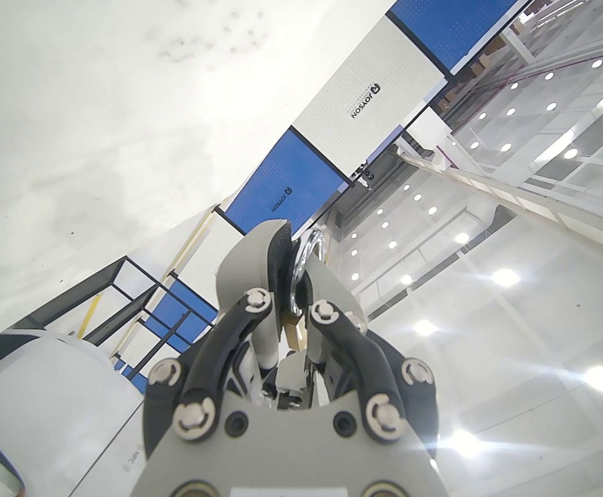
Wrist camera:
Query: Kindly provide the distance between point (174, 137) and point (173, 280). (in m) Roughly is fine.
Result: About 4.9 m.
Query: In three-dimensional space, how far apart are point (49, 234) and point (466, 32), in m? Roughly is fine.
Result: About 3.5 m.
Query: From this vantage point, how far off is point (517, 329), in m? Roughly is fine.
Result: About 7.0 m.
